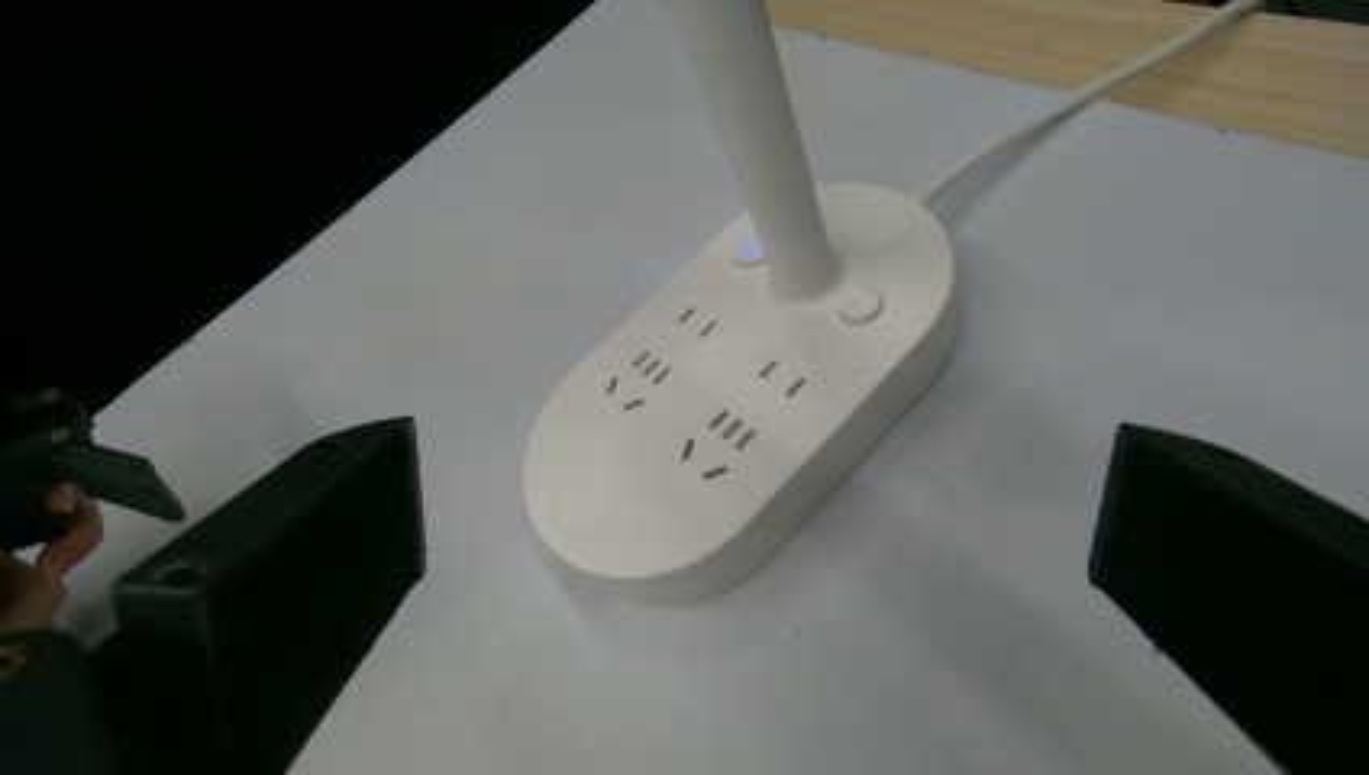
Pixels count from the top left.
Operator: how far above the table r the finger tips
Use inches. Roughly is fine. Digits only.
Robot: 5
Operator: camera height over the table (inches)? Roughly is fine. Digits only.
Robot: 9
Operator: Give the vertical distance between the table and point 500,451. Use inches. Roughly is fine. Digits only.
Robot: 0
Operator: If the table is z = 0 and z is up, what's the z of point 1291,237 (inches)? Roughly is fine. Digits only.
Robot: 0
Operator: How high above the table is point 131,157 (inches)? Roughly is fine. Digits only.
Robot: 3
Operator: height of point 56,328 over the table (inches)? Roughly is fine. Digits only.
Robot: 1
